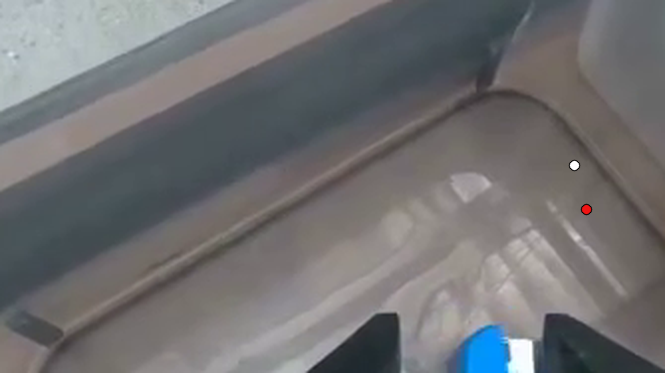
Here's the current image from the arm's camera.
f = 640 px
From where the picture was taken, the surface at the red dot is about 188 millimetres away.
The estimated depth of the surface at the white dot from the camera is 194 millimetres.
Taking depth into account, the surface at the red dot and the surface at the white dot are 15 millimetres apart.
